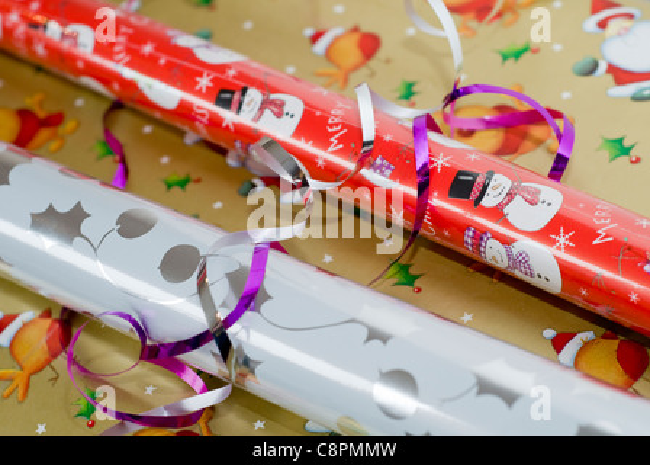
Tell me the distance from the viewpoint to the spot at pixel (486,74). (in cm) 44.6
Range to the spot at pixel (54,111) in cm? 46.9
please estimate depth for the spot at pixel (286,285)
(in cm) 36.9
I need to know which of the spot at pixel (208,28) and the purple curling ribbon at (166,362) is farther from the camera. spot at pixel (208,28)
How far off is the purple curling ribbon at (166,362) from the spot at pixel (54,111) in cm? 13.4
how far the spot at pixel (208,28) from the spot at pixel (486,74)
(in cm) 11.6
